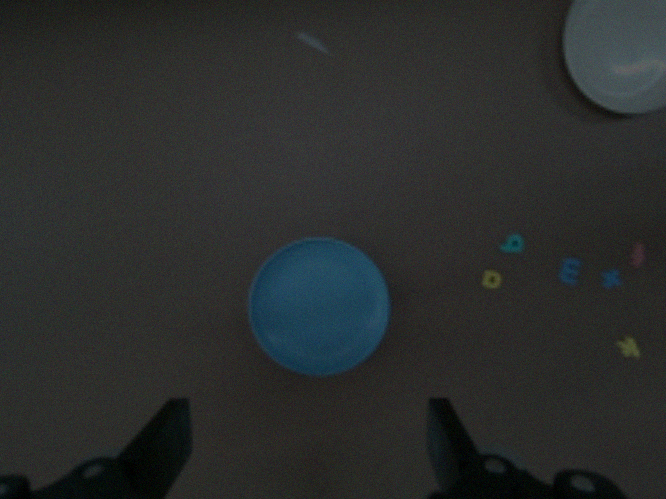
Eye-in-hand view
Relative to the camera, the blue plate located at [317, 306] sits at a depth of 58.4 centimetres.
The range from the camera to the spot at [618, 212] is 58.6 centimetres.
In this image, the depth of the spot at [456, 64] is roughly 55.6 centimetres.
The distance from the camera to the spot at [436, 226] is 58.1 centimetres.
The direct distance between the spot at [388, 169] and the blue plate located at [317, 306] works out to 22.1 centimetres.
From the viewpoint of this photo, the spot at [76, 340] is 58.7 centimetres away.
